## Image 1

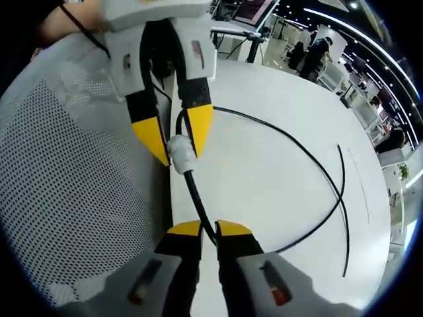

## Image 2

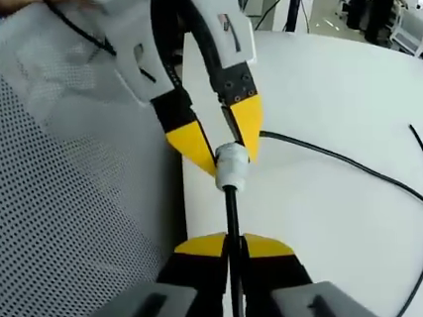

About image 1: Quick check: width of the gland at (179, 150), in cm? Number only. 1.9
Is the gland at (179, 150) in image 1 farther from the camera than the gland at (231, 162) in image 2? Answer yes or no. No
